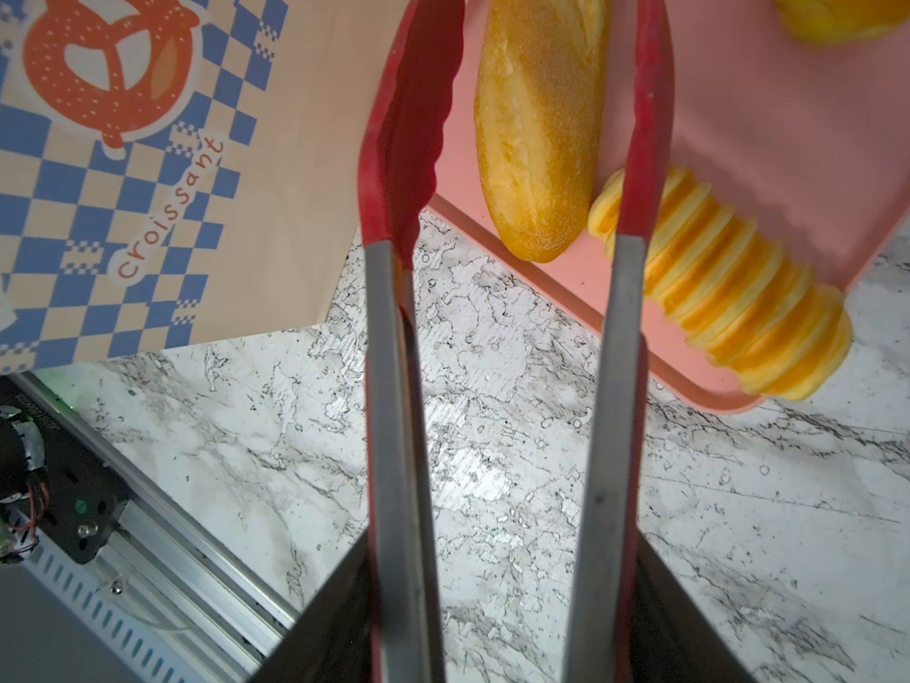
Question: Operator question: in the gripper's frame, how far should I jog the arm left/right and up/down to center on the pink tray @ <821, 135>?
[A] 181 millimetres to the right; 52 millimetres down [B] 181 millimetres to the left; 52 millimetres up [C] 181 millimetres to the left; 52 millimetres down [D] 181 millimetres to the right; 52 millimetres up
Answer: D

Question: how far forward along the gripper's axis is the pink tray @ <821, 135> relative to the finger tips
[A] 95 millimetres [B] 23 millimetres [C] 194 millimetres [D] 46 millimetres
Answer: C

